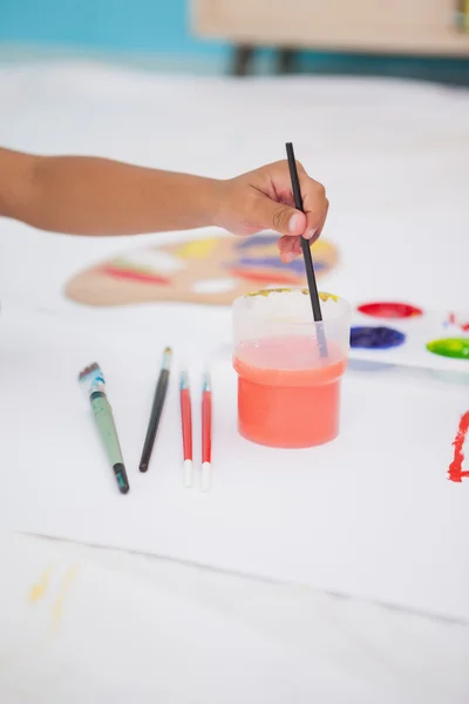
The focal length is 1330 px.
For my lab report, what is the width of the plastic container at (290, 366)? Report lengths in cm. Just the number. 7.3
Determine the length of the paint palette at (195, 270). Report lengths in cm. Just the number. 25.6
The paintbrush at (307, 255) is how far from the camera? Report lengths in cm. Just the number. 86.9
